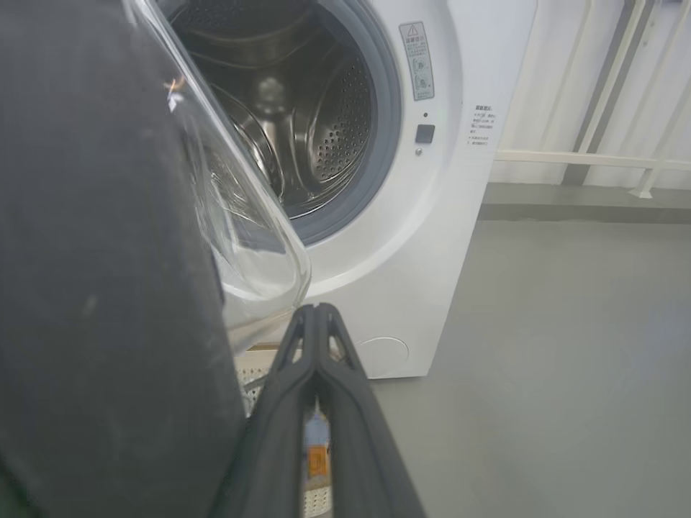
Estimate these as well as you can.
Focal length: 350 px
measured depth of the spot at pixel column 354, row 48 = 39.1 centimetres
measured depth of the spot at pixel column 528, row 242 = 128.7 centimetres
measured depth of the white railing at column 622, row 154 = 140.1 centimetres
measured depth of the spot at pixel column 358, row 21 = 37.6 centimetres
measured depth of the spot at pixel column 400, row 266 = 54.5 centimetres
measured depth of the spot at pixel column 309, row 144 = 72.1 centimetres
